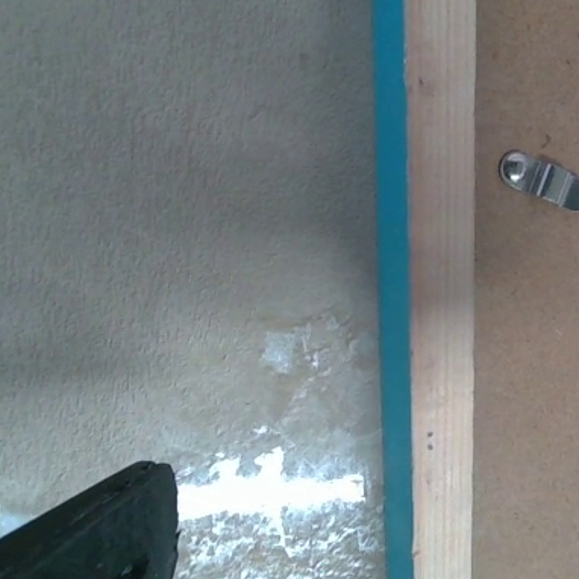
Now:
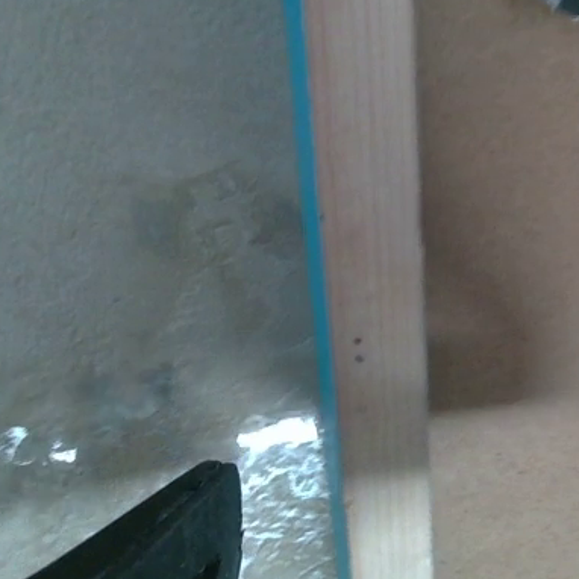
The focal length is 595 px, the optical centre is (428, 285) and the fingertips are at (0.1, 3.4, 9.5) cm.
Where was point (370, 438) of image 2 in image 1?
[434, 503]
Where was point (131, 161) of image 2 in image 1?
[267, 306]
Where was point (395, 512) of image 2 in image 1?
[448, 559]
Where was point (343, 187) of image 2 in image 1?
[425, 333]
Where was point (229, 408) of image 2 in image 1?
[318, 480]
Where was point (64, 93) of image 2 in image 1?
[229, 262]
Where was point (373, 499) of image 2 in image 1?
[433, 549]
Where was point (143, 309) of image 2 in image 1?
[265, 410]
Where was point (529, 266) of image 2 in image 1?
[540, 375]
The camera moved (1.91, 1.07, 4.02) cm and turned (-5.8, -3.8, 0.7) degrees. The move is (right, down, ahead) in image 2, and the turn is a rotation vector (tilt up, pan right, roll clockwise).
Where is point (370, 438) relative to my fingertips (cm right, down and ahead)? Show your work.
In image 1: (434, 503)
Lens distortion: small
With the camera's turn undone = (434, 503) rotated by (5.8, 3.8, -0.7) degrees = (475, 437)
Disparity in x = 475 - 370 = 105 px
Pixels from centre = 475 - 428 = 47 px
Depth = (focal length * move right - pixels from centre * move ahead) / disparity = (595 * 1.91 - 47 * 4.02) / 105 = (1136.45 - 188.94) / 105 = 947.51 / 105 = 9.0 cm
Right of the camera = (x - centre x) * depth / focal length = (370 - 428) * 9.0 / 595 = -0.9 cm
Down from the camera = (y - centre y) * depth / focal length = (438 - 285) * 9.0 / 595 = 2.3 cm
Offset = (right, down, depth) - fingertips = (-0.9, 2.3, 9.0) - (0.1, 3.4, 9.5) = (-1.0, -1.1, -0.5) cm
Would the fingertips close on that exact spot? maybe
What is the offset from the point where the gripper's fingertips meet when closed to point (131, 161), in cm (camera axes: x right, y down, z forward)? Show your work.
In image 1: (267, 306)
Lens distortion: small
With the camera's turn undone = (267, 306) rotated by (5.8, 3.8, -0.7) degrees = (308, 248)
Disparity in x = 308 - 131 = 177 px
Pixels from centre = 308 - 428 = -120 px
Depth = (focal length * move right - pixels from centre * move ahead) / disparity = (595 * 1.91 - (-120) * 4.02) / 177 = (1136.45 - (-482.4)) / 177 = 1618.85 / 177 = 9.1 cm
Right of the camera = (x - centre x) * depth / focal length = (131 - 428) * 9.1 / 595 = -4.5 cm
Down from the camera = (y - centre y) * depth / focal length = (161 - 285) * 9.1 / 595 = -1.9 cm
Offset = (right, down, depth) - fingertips = (-4.5, -1.9, 9.1) - (0.1, 3.4, 9.5) = (-4.6, -5.3, -0.4) cm
Would the fingertips close on that exact spot? no
